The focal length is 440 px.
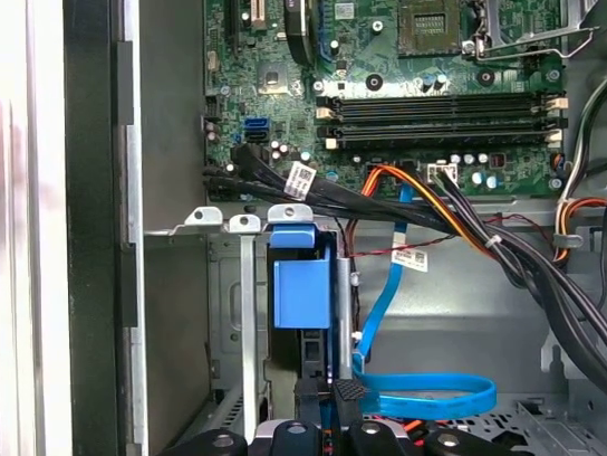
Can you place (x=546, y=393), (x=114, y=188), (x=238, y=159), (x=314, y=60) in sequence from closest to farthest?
(x=114, y=188) → (x=238, y=159) → (x=314, y=60) → (x=546, y=393)

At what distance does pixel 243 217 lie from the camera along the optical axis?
6.83 inches

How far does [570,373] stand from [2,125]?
44.5 cm

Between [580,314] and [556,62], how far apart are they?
175 mm

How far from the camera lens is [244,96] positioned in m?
0.315

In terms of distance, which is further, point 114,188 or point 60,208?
point 60,208

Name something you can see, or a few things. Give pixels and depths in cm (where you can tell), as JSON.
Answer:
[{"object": "disk", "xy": [302, 291], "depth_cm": 17.1}, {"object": "metal cage", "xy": [246, 324], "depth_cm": 17.6}, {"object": "looping blue data cable", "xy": [433, 392]}]

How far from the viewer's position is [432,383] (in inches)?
8.14

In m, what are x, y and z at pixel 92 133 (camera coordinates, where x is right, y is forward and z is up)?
(-0.078, 0.161, 0.035)

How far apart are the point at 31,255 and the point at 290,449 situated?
0.331m

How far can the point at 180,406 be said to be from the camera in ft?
0.817

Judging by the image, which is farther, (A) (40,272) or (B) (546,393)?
(A) (40,272)

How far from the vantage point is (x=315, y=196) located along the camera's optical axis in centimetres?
24.7

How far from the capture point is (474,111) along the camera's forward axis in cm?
29.4

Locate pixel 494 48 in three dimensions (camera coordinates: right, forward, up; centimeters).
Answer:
(12.8, 29.7, 12.0)

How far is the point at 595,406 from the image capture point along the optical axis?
270 millimetres

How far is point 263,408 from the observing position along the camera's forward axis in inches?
7.07

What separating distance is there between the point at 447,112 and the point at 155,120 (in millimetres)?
191
